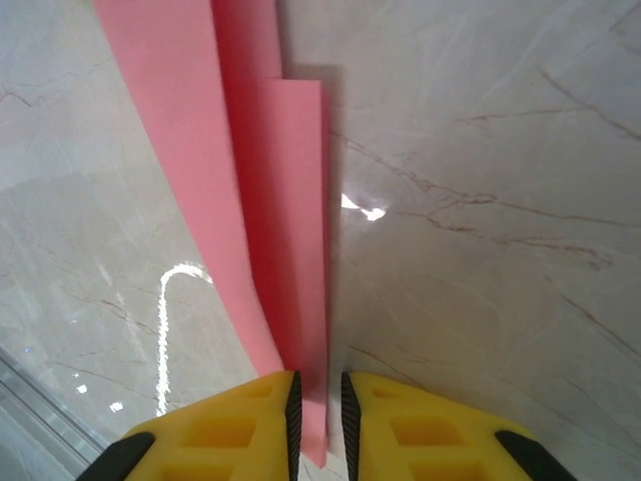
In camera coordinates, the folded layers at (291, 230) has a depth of 81 millimetres.
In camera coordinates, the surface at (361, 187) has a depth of 72 millimetres.
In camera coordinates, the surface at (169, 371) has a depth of 133 millimetres.
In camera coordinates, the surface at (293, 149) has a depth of 74 millimetres.
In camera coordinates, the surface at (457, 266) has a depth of 68 millimetres.
